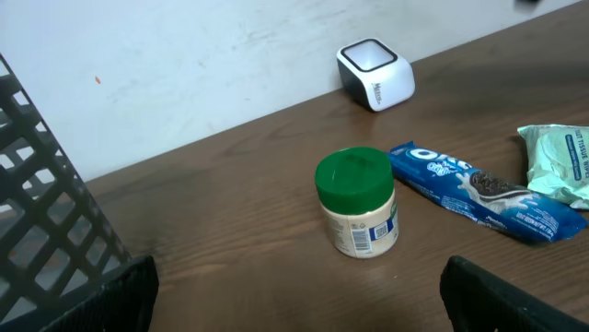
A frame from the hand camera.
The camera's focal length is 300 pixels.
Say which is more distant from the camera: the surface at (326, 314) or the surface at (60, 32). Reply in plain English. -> Probably the surface at (60, 32).
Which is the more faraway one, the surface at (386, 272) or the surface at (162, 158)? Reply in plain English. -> The surface at (162, 158) lies farther out.
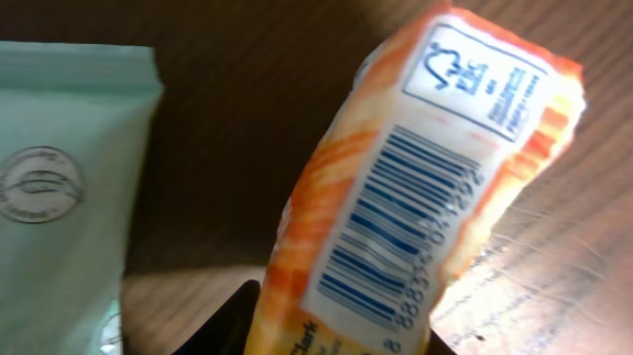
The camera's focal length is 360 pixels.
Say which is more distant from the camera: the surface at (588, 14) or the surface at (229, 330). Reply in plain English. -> Probably the surface at (588, 14).
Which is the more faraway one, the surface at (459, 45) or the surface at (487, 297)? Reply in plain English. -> The surface at (487, 297) lies farther out.
